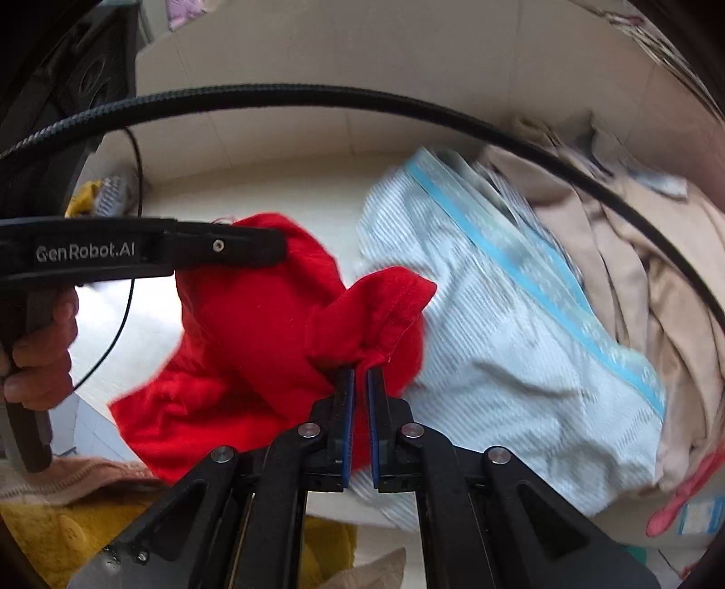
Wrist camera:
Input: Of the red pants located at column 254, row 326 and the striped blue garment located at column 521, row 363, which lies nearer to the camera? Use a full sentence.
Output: From the camera's viewpoint, the closer of the red pants located at column 254, row 326 and the striped blue garment located at column 521, row 363 is the red pants.
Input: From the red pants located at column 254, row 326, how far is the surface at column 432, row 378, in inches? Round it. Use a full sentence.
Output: The 3D distance between the red pants located at column 254, row 326 and the surface at column 432, row 378 comes to 5 in.
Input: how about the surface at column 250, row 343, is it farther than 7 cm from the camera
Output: Yes.
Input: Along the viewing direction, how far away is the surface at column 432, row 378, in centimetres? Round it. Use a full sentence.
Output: In camera coordinates, the surface at column 432, row 378 has a depth of 19 cm.
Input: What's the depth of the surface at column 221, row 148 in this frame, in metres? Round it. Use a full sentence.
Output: The depth of the surface at column 221, row 148 is 0.33 m.
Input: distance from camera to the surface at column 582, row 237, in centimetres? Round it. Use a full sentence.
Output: The depth of the surface at column 582, row 237 is 20 cm.
